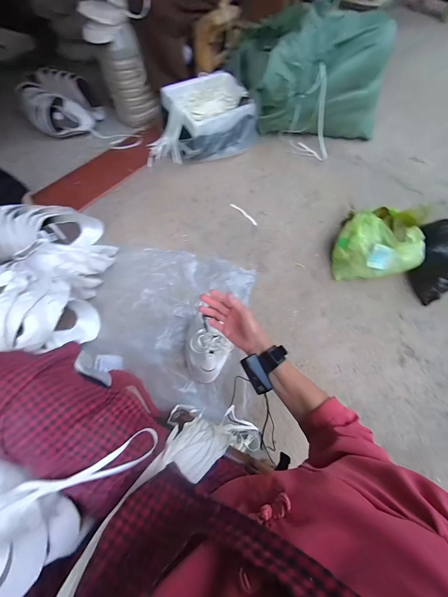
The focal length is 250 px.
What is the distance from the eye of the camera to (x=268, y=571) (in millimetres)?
174

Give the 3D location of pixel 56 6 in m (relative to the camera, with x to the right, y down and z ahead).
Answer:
(-0.918, -1.598, 1.350)

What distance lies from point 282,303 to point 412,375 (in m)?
0.487

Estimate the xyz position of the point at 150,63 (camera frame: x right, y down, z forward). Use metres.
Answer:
(-0.300, -0.954, 1.003)

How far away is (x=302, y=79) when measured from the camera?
3.299 ft

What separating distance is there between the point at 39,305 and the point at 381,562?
703 millimetres

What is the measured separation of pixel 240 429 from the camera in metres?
0.680

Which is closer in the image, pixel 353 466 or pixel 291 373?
pixel 353 466

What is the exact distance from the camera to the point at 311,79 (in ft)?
3.301

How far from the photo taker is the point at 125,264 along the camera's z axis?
2.835ft

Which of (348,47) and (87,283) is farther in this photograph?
(348,47)

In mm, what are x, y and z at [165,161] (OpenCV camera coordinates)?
(-260, -607, 1098)

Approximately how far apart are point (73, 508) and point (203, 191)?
1047mm

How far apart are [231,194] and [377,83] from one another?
29.49 inches

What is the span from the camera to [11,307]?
1.777 ft

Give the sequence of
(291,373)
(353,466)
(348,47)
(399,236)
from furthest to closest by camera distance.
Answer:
(348,47), (399,236), (291,373), (353,466)

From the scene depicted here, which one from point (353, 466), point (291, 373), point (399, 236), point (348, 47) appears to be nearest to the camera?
point (353, 466)

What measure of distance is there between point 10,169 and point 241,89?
1041mm

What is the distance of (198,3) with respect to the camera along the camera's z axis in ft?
3.241

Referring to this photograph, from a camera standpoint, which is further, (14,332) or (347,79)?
(347,79)

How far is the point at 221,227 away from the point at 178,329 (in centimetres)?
46.8

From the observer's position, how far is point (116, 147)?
1107mm

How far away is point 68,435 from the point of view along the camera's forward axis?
12.64 inches
